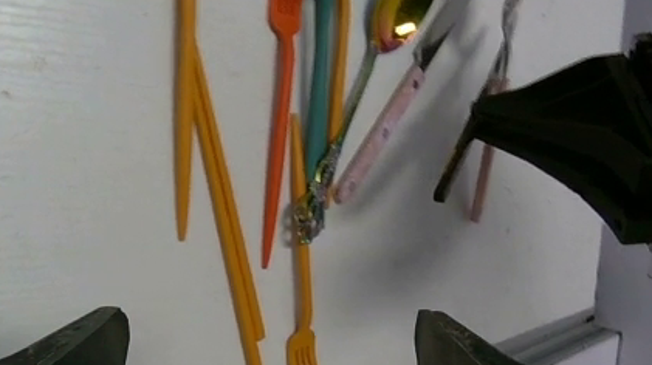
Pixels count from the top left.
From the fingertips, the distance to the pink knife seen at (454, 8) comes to 37 cm.
